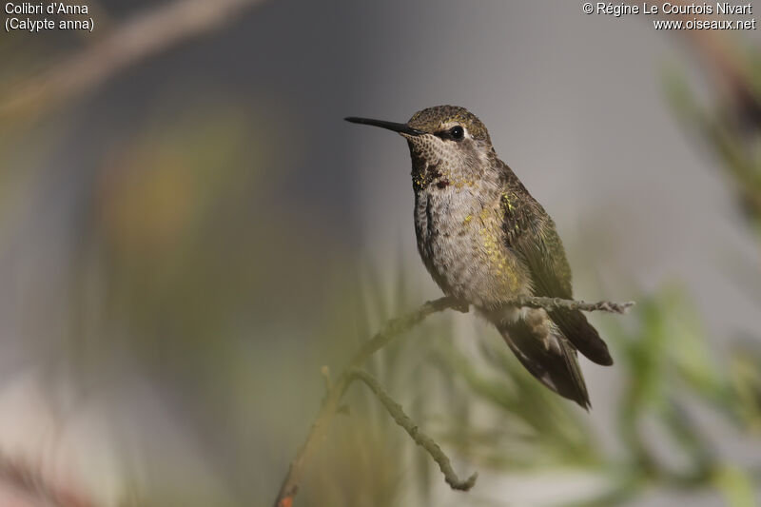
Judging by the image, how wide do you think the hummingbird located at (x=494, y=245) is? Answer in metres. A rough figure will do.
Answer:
0.03
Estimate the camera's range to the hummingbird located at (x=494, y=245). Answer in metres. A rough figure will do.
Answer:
0.29
